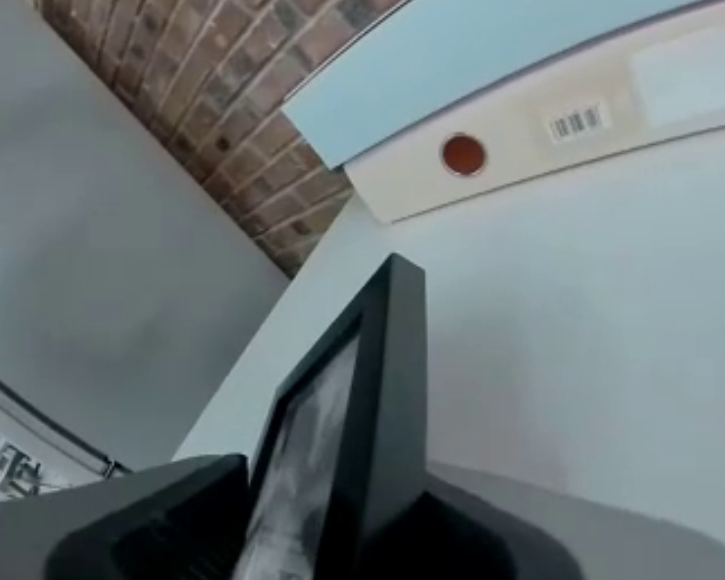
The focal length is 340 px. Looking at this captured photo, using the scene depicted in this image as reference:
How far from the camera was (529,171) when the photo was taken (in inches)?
7.50

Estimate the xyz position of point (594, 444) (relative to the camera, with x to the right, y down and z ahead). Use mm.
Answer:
(76, 49, 97)

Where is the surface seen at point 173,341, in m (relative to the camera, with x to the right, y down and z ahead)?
(-0.330, 0.093, 0.531)

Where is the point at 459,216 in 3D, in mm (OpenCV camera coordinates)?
(66, -49, 224)

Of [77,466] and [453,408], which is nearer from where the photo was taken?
[453,408]

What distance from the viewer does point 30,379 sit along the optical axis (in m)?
0.346

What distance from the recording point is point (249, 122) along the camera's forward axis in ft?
1.773

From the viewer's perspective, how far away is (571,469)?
97mm

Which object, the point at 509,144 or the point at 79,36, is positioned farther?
the point at 79,36

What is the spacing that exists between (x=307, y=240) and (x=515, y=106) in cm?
61.7

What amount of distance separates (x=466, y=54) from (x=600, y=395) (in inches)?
6.45

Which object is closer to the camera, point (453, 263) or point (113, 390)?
point (453, 263)

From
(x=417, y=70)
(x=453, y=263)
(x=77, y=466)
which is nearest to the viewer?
(x=417, y=70)

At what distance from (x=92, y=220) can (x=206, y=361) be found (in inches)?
12.78

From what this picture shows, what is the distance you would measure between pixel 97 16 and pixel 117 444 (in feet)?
2.664

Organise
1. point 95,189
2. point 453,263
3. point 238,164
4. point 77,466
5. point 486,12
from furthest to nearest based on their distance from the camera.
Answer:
1. point 238,164
2. point 95,189
3. point 77,466
4. point 453,263
5. point 486,12

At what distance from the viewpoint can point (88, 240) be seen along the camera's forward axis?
43.7cm

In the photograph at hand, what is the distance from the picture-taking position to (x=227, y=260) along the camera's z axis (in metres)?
0.635

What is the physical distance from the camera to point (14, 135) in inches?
13.51

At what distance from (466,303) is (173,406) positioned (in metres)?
0.547

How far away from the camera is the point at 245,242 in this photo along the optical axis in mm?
671

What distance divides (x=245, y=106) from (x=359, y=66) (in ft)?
1.440

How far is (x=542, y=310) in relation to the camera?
0.142 m
